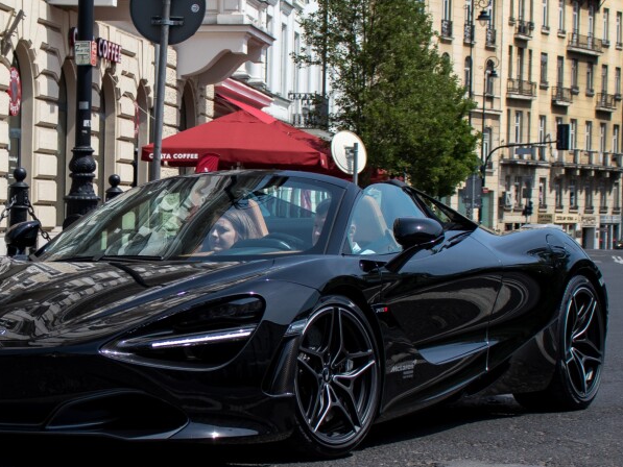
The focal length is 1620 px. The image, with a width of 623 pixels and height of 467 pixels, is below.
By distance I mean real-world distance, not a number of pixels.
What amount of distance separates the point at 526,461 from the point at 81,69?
31.1ft

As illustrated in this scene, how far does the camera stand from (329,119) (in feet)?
162

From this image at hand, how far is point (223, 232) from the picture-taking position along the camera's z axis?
6.87 meters

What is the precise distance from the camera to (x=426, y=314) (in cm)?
711

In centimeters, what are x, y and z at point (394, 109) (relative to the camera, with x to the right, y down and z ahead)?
(228, -339, 4482)

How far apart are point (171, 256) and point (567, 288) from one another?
8.31 feet

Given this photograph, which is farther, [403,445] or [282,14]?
[282,14]

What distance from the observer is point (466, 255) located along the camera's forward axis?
7.65 meters

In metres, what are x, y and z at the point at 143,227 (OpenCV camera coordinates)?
(-0.75, -0.03, 7.17)

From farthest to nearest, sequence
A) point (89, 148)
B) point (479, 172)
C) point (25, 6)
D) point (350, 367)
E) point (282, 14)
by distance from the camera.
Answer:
point (479, 172)
point (282, 14)
point (25, 6)
point (89, 148)
point (350, 367)

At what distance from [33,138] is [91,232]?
19.5 m

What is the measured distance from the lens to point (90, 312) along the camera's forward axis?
19.5 ft

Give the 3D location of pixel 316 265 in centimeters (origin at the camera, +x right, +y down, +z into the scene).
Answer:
(2, 13, 652)

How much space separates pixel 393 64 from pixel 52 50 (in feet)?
64.9

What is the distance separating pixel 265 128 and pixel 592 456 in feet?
55.8

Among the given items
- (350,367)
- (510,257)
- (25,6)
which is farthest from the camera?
(25,6)

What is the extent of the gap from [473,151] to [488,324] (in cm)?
4453

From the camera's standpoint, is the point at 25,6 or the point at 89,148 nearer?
the point at 89,148

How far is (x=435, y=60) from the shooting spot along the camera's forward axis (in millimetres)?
47499

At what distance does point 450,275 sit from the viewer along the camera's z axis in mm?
7387

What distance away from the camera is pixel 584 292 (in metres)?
8.61

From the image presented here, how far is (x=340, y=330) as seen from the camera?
6466mm

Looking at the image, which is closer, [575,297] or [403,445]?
[403,445]
